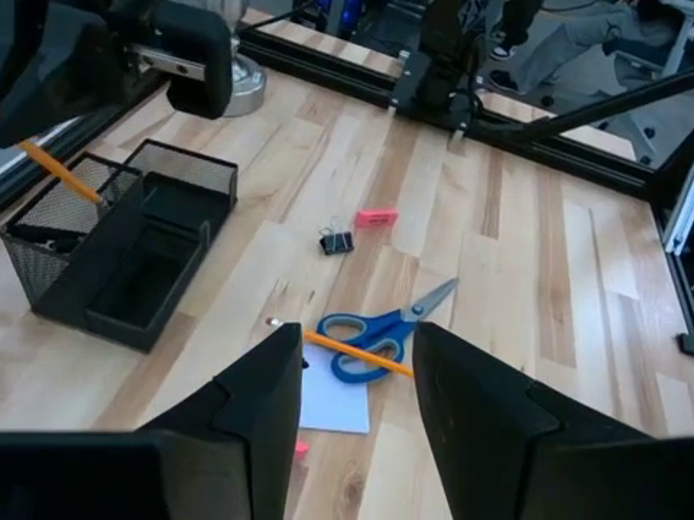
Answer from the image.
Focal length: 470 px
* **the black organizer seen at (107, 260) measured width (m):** 0.133
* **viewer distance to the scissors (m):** 0.439
